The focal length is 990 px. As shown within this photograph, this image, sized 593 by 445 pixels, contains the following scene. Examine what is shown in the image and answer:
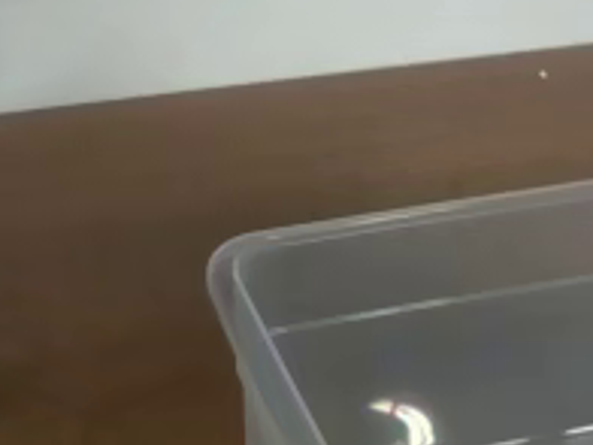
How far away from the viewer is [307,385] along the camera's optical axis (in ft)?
1.041

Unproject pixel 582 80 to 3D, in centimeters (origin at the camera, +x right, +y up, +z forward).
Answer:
(17.7, 9.0, 66.3)

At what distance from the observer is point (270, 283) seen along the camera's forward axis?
0.293 m

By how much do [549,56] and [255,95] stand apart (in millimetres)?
208

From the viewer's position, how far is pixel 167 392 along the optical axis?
378 mm

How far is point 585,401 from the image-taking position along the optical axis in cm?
36.0

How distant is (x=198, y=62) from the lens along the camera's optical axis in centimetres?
63.3

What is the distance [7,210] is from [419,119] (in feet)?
0.829

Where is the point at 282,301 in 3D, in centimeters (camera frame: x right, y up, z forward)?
(-0.5, -2.3, 29.7)

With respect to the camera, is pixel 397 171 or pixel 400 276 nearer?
pixel 400 276

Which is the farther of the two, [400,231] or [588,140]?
[588,140]

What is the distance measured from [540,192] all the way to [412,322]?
5.5 centimetres

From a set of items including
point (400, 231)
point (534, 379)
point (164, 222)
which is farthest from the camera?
point (164, 222)

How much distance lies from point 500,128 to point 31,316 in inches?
12.05

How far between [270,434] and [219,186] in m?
0.302

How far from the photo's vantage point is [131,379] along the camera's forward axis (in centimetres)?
38.5

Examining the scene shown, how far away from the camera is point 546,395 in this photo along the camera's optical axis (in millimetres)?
353

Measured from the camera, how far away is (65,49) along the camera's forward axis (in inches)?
23.64

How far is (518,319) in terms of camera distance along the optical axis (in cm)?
33.1

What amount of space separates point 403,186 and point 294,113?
10.7cm

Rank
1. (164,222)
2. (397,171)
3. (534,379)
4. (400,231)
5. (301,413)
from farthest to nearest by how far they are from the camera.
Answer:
(397,171) → (164,222) → (534,379) → (400,231) → (301,413)

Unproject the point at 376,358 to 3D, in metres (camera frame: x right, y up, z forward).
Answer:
(0.024, -0.043, 0.321)
